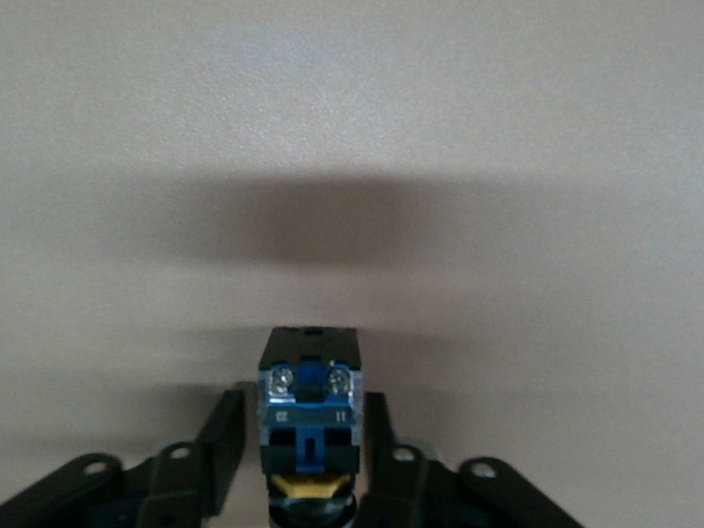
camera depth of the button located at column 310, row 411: 5 inches
